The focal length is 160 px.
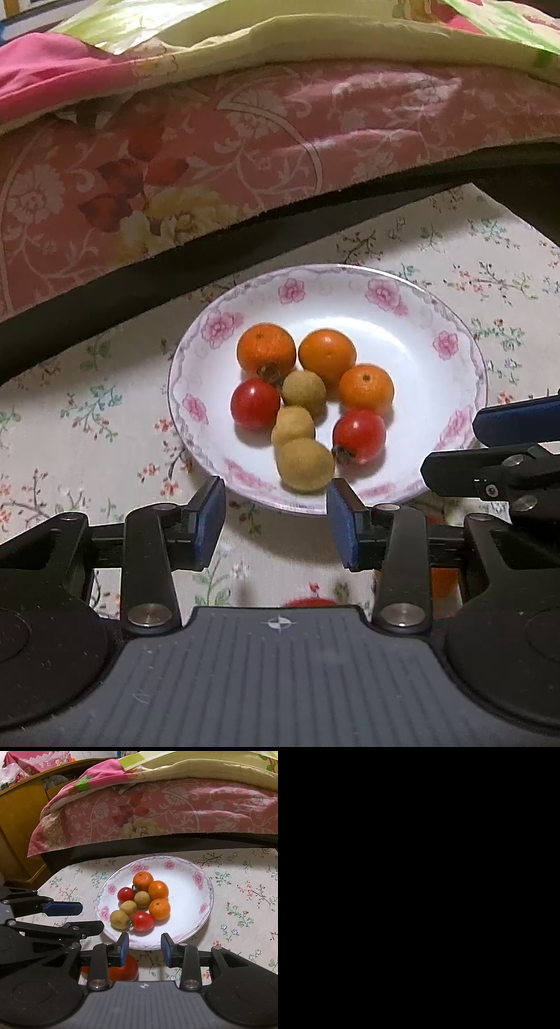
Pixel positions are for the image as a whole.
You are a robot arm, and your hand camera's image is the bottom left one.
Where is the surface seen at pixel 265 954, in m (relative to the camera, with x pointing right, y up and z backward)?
(0.170, -0.083, -0.152)

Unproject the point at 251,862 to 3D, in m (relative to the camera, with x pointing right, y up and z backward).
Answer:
(0.223, 0.060, -0.258)

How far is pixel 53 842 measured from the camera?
0.396 m

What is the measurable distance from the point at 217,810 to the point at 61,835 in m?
0.381

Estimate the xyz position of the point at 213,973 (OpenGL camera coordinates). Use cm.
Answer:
(4.0, -4.5, -7.1)

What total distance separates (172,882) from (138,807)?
16.5 cm

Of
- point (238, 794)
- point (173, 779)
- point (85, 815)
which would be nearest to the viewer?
point (238, 794)

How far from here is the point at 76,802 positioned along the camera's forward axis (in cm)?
33.1

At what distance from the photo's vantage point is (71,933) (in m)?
0.123

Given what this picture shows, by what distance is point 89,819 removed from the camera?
33.9 centimetres

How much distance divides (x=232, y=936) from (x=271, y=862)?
18.9cm

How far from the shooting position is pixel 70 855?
41.5 centimetres

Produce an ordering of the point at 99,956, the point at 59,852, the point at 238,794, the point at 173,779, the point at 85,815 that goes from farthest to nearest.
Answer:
the point at 59,852, the point at 85,815, the point at 173,779, the point at 238,794, the point at 99,956

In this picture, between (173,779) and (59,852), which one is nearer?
(173,779)

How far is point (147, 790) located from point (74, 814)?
7.59 inches

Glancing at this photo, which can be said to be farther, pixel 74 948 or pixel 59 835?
pixel 59 835

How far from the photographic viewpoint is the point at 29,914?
0.149 m

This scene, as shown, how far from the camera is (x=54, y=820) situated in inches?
14.02

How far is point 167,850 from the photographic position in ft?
1.069

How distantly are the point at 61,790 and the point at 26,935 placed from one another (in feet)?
1.684

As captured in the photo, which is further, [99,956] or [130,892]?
[130,892]

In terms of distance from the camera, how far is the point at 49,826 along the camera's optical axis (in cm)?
36.6

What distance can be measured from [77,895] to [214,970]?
31.0 cm
